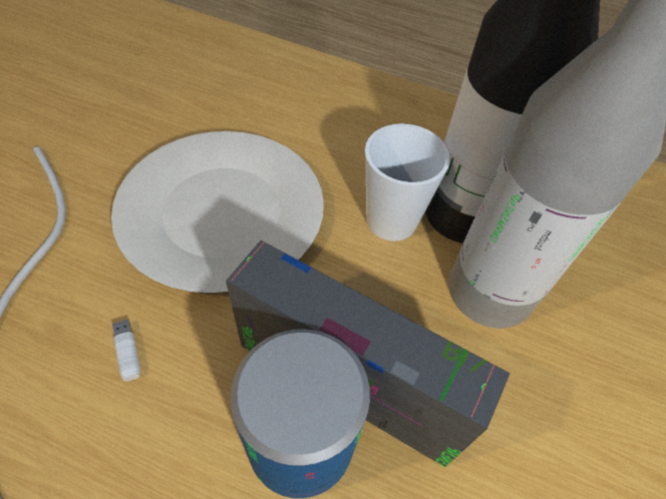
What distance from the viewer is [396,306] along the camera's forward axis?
424mm

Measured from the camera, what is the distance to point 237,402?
262mm

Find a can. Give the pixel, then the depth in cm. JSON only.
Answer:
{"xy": [300, 410], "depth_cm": 26.1}

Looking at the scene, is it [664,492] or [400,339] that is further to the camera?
[664,492]

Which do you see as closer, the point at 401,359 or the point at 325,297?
the point at 401,359

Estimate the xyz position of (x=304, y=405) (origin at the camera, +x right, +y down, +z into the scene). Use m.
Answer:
(-0.015, 0.081, 0.263)

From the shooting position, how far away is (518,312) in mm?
394

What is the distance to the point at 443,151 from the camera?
1.347 feet

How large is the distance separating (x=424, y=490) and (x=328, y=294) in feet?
0.509

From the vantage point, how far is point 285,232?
1.475 feet

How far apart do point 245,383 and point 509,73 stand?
248 mm

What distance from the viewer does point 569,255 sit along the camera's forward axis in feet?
1.087

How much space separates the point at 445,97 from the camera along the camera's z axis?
1.909 feet

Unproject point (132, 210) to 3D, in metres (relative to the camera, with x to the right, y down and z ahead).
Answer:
(-0.175, -0.034, 0.452)

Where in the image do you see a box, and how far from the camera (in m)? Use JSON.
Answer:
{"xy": [393, 352], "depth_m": 0.294}

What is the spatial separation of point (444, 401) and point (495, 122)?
0.195 metres

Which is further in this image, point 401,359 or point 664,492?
point 664,492

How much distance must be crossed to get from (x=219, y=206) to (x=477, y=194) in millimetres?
229

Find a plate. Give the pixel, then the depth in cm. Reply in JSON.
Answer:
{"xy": [214, 207], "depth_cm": 46.8}

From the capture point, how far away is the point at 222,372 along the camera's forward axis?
1.262 feet
